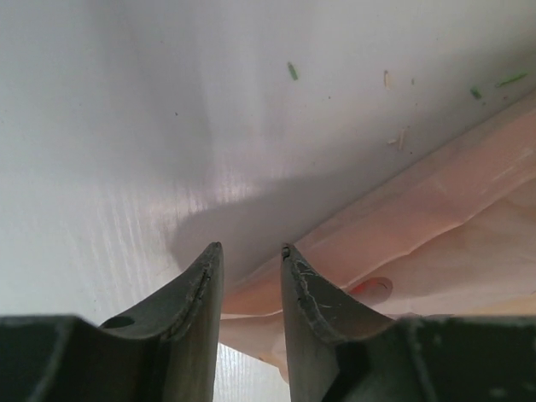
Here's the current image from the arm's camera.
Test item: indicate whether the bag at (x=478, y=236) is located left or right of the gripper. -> right
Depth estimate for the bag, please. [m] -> 0.139
